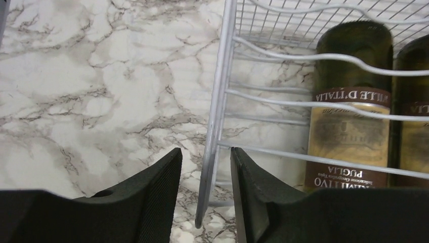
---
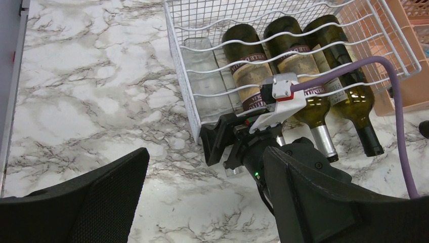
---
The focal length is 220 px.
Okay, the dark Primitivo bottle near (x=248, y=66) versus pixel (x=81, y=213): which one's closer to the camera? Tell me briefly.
Pixel (x=81, y=213) sits closer.
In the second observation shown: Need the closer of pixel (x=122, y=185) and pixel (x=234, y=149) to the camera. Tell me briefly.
Looks like pixel (x=122, y=185).
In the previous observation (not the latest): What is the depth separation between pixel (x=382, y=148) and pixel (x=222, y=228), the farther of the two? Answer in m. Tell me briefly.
It's 0.073 metres deeper.
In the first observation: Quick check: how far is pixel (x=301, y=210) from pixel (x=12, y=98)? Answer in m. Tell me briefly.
Somewhere around 0.400 metres.
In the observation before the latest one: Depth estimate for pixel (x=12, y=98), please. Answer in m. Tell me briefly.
0.300 metres.
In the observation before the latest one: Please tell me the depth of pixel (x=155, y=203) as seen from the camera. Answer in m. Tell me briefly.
Pixel (x=155, y=203) sits about 0.079 metres away.
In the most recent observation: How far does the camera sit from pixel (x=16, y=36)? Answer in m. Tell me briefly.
Somewhere near 0.450 metres.
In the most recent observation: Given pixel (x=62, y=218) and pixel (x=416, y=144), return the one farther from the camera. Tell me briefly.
My answer is pixel (x=416, y=144).
